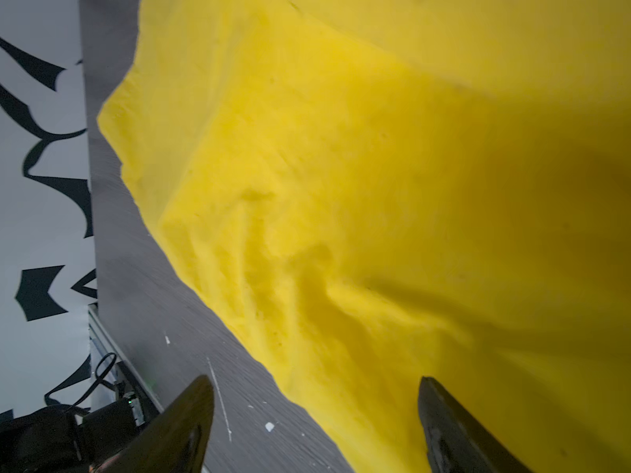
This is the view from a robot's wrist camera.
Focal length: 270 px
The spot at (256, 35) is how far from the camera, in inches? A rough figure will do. I'd estimate 6in.
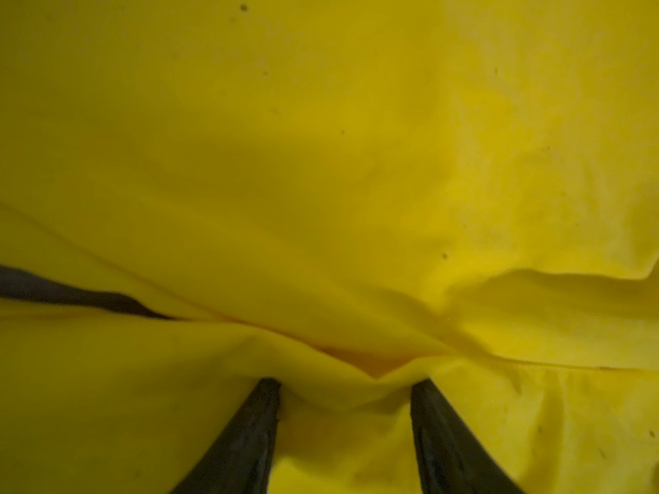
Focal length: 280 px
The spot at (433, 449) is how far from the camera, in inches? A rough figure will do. I'd estimate 3in.
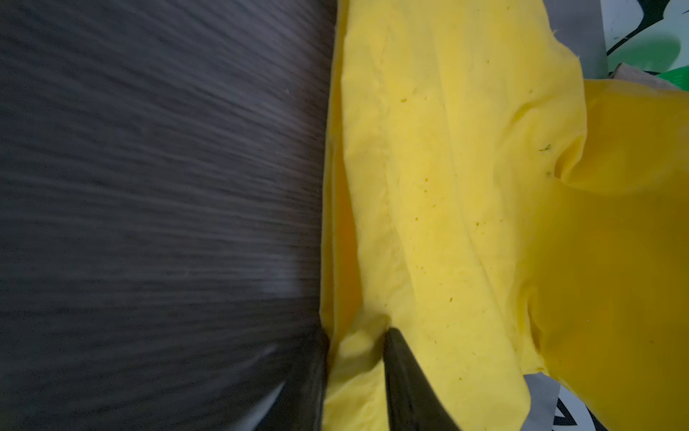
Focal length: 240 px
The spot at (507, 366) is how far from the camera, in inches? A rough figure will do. I'd estimate 7in.
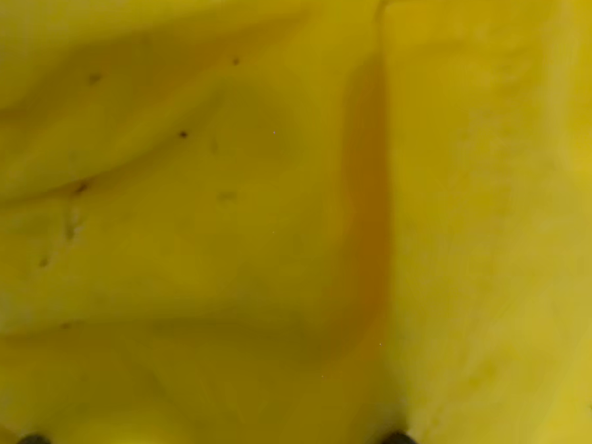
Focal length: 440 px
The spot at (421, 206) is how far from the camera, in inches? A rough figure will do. I'd estimate 4in.
